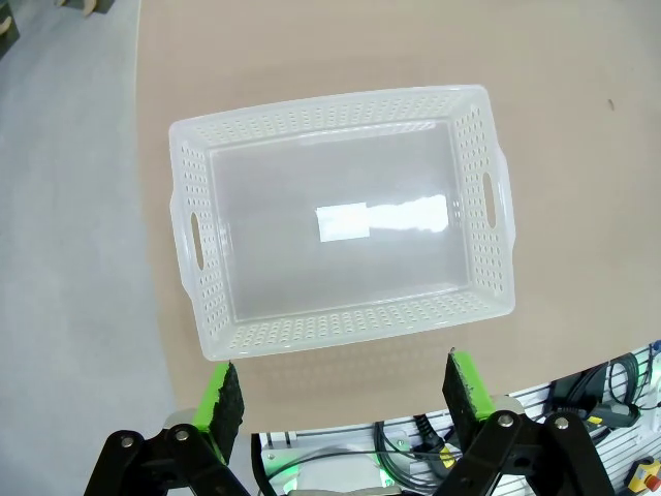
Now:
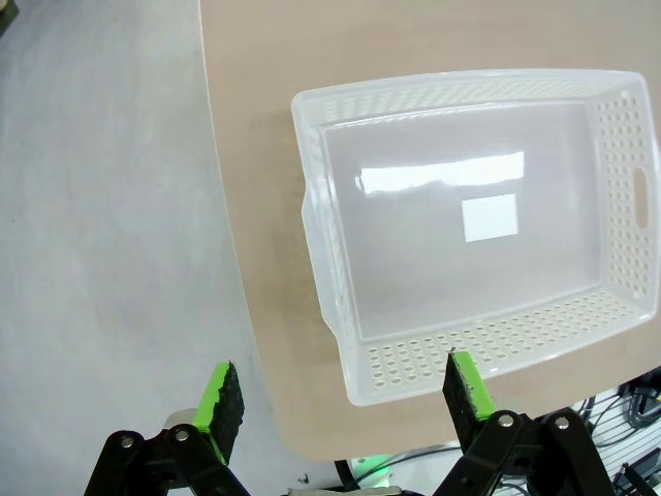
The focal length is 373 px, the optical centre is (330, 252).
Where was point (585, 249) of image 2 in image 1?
[446, 253]
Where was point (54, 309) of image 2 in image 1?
[31, 318]
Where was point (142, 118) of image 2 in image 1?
[120, 147]
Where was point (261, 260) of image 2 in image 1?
[163, 251]
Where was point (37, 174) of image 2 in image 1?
[25, 191]
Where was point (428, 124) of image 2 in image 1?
[291, 147]
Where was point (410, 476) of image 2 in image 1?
[317, 475]
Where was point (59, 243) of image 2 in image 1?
[40, 256]
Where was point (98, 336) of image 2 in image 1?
[69, 347]
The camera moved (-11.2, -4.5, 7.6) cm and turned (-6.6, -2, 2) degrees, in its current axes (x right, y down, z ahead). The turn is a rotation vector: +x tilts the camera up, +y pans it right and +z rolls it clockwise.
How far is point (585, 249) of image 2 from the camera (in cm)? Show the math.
In image 1: (446, 253)
Lens distortion: too large to triangulate
Depth ≈ 30.6 cm
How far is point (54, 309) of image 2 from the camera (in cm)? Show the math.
In image 1: (31, 318)
Lens distortion: too large to triangulate
Depth ≈ 114.7 cm
